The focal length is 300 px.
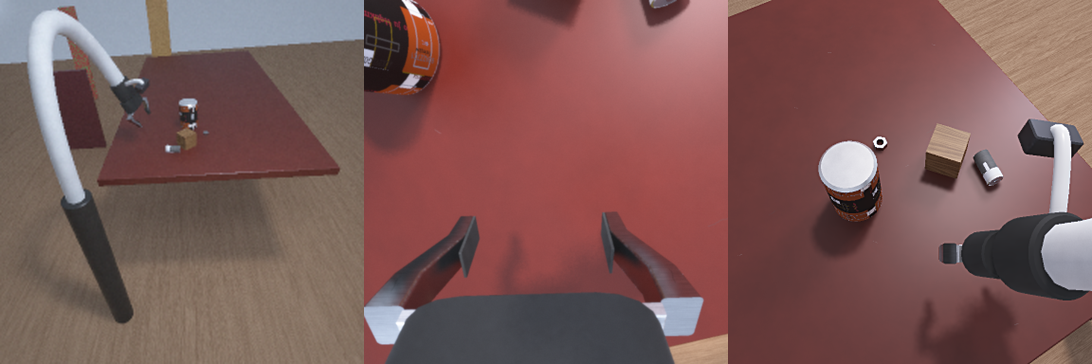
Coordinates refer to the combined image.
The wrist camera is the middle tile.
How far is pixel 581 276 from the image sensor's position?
9.68 inches

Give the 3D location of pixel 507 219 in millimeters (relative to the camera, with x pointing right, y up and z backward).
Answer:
(-32, -32, -258)

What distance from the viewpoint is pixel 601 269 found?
239 millimetres

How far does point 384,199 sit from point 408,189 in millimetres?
32

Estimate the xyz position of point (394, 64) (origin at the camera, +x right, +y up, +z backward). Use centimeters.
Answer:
(-10.3, 8.0, -21.0)

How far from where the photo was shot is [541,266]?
25.6 centimetres

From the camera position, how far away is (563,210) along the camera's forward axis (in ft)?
0.786

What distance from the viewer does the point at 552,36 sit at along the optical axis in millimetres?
216

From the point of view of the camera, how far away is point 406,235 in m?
0.300

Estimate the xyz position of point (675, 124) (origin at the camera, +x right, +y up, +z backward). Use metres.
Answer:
(0.087, 0.038, -0.200)

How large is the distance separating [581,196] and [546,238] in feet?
0.155

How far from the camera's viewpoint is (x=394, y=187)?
0.292 meters

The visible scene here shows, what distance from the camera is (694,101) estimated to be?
19.4cm

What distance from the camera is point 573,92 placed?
21.8 cm

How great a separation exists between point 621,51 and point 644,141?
0.062m

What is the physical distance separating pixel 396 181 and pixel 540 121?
0.155 m

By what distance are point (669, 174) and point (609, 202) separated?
46 millimetres

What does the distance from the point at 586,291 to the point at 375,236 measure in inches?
8.61
